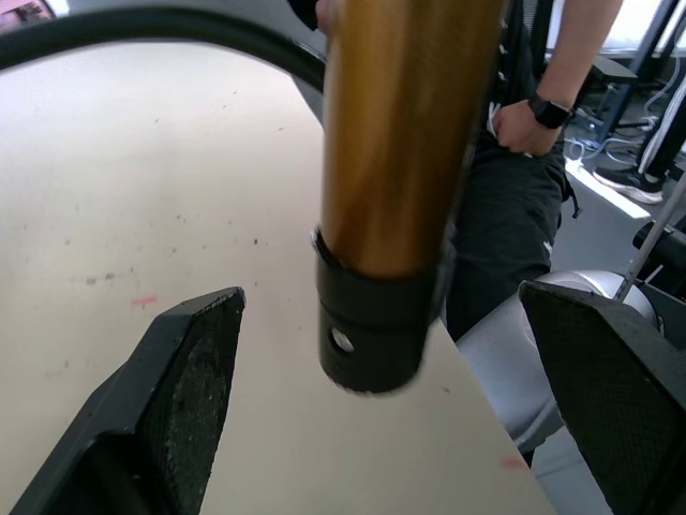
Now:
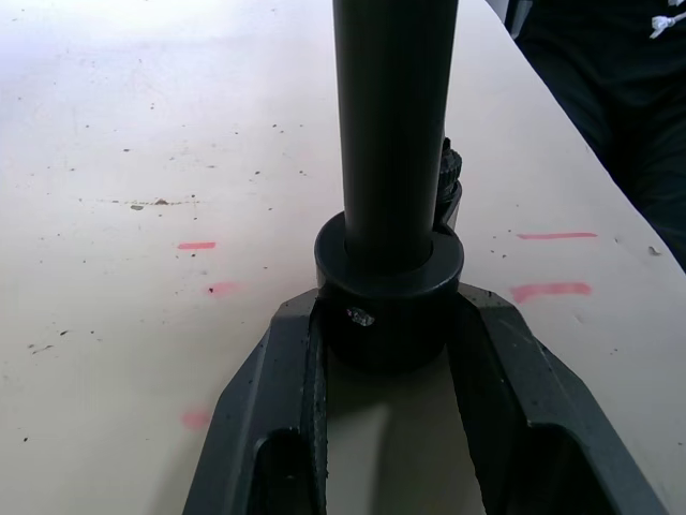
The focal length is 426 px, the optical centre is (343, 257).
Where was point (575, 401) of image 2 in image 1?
on the gripper
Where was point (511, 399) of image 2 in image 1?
on the gripper
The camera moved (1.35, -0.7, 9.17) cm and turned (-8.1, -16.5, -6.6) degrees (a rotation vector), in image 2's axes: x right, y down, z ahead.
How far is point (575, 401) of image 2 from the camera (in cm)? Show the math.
In image 1: it moves with the camera, so can't triangulate
Estimated depth ≈ 6.1 cm
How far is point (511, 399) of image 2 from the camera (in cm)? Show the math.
In image 1: it moves with the camera, so can't triangulate
Estimated depth ≈ 6.1 cm
